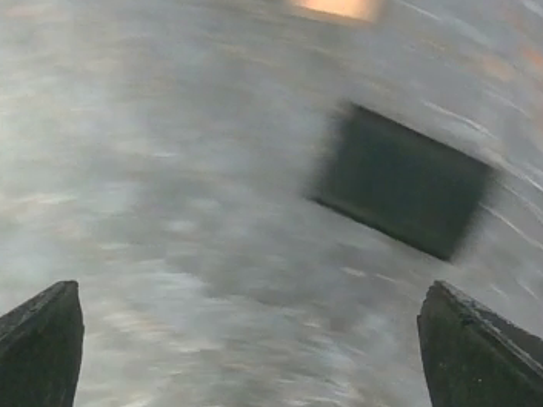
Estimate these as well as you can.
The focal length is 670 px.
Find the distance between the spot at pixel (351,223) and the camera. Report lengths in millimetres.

249 mm

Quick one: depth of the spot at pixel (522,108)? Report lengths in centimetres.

25.3 cm

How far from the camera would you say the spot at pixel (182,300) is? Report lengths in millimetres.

246 mm

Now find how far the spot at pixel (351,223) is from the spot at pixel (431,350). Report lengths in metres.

0.112 m

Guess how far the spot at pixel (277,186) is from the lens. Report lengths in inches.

9.7 in

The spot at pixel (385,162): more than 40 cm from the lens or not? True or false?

False

